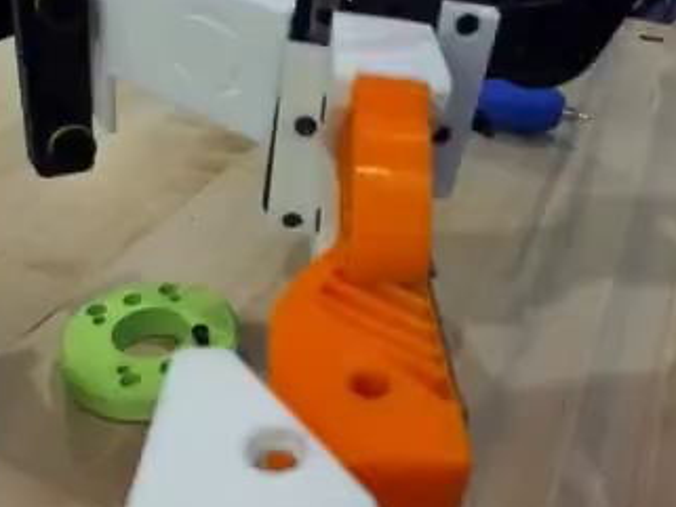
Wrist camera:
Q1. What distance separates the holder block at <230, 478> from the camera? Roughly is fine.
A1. That's 137 mm.

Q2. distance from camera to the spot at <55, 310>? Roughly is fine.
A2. It's about 434 mm away.

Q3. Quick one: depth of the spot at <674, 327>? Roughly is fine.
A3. About 437 mm.

